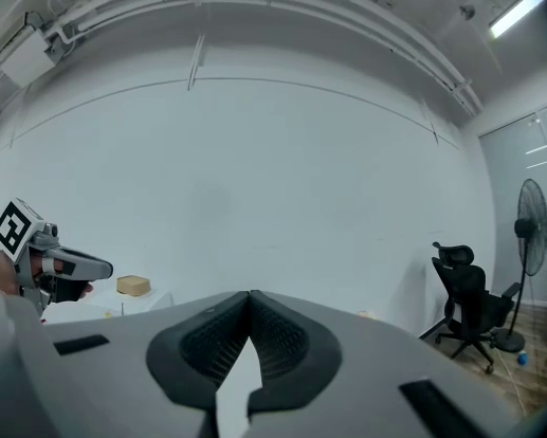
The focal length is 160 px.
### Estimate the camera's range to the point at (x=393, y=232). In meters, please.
About 1.048 m.

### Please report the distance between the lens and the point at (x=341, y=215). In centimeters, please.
About 95.8 cm.

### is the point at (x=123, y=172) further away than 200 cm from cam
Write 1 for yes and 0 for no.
0

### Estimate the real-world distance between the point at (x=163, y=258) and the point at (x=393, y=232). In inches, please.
About 58.5 in.

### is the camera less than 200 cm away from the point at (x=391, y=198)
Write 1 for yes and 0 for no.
1

